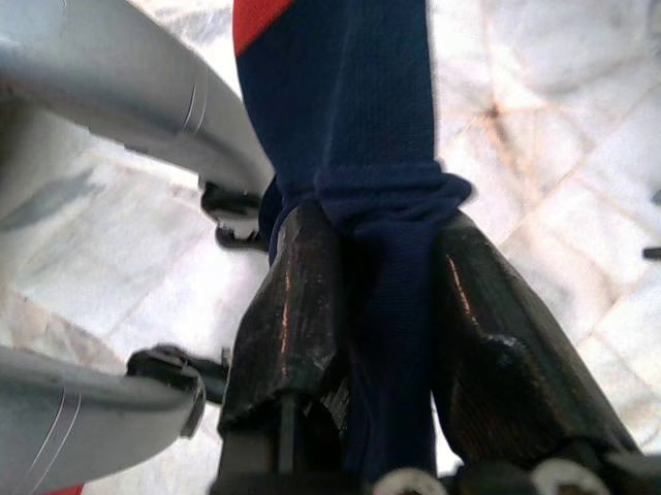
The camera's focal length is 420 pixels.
The vector from the surface at (520, 224) to the surface at (618, 112) has a length of 38.1 centimetres.
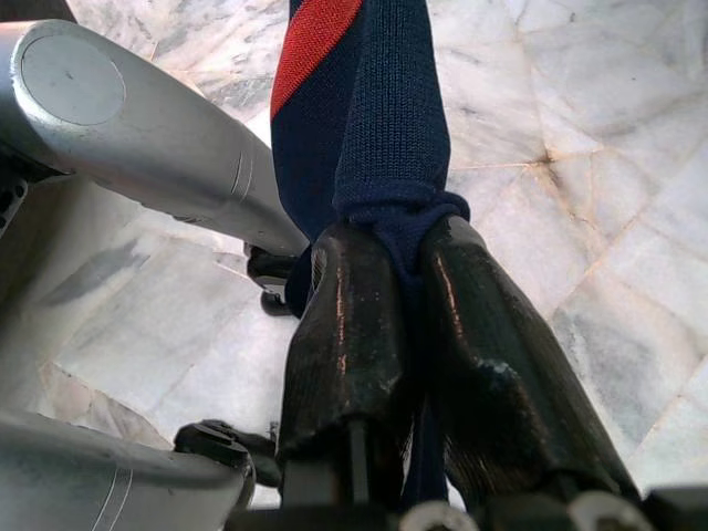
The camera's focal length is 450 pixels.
The vector from the surface at (384, 165) to the surface at (533, 216) has a length of 91.2 centimetres.
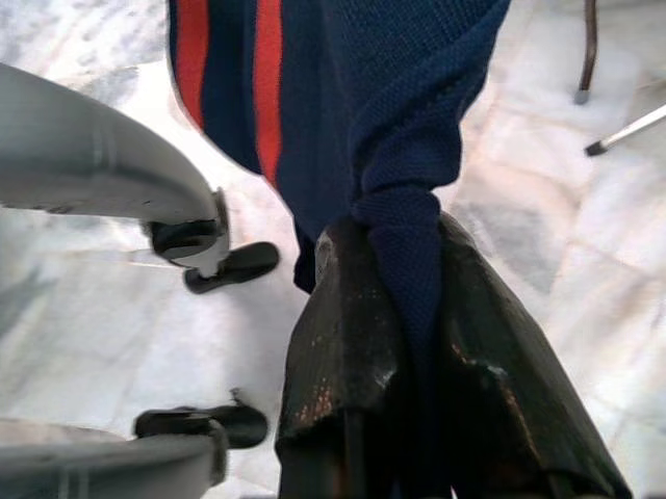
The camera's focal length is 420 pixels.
The vector from the surface at (105, 331) to the surface at (280, 132) has a length of 80.0 centimetres.
